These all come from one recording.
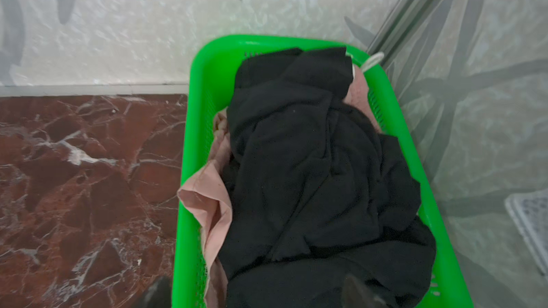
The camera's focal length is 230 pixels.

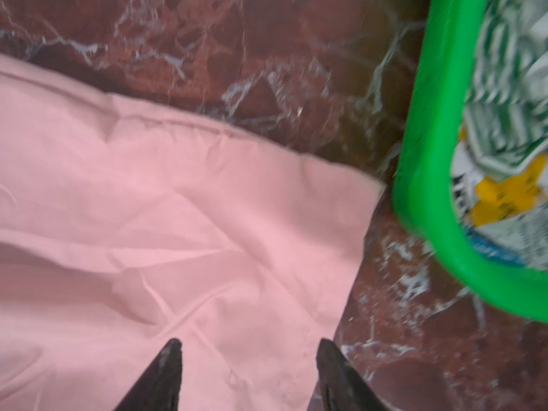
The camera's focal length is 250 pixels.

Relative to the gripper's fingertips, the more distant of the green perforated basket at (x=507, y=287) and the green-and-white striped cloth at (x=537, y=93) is the green-and-white striped cloth.
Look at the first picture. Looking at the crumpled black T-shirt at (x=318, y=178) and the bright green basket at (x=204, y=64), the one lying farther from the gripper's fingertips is the bright green basket.
